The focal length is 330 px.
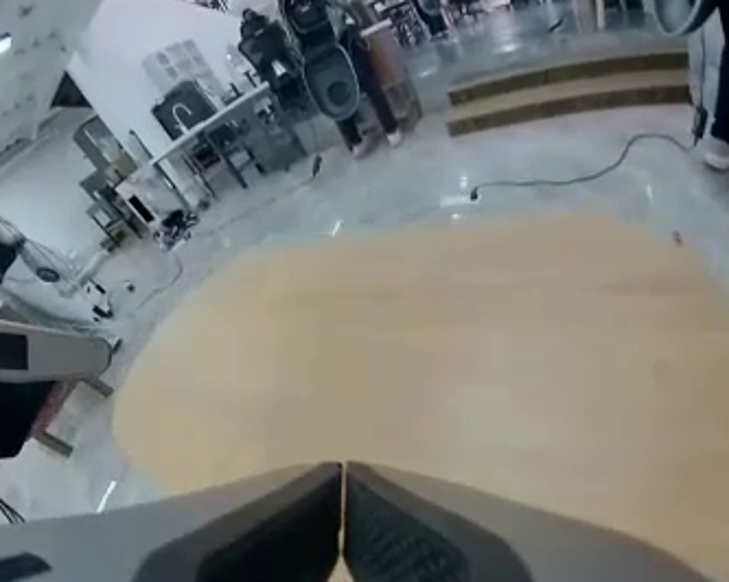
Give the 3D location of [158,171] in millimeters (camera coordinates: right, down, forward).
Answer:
(-2550, -1521, 3585)

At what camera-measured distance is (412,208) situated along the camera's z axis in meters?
1.489

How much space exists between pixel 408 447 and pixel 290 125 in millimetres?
3250

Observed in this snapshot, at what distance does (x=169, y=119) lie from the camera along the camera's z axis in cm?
328.5

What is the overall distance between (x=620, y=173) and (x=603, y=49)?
126.3 cm

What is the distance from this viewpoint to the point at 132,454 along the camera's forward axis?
0.443 metres

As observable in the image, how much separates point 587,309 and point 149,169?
14.794ft

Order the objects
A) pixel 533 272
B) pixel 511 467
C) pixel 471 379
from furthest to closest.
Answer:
pixel 533 272
pixel 471 379
pixel 511 467

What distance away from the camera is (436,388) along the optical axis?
1.104ft

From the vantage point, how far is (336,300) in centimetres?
51.0

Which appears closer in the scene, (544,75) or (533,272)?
(533,272)

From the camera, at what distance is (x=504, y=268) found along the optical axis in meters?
0.414

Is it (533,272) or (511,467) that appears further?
(533,272)

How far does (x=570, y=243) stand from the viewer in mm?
393

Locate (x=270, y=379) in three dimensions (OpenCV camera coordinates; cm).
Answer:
(-13.2, 12.5, 44.5)

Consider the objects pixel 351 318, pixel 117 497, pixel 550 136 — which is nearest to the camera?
pixel 351 318

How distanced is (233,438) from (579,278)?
0.474m

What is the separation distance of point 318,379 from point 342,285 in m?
0.172

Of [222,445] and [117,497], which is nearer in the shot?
[222,445]

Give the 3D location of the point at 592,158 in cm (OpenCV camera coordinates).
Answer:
(97.2, -56.6, 122.4)

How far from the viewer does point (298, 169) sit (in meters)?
2.791

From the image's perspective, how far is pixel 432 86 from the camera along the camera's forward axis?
2.317 metres

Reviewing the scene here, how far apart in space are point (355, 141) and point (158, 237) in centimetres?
241.4
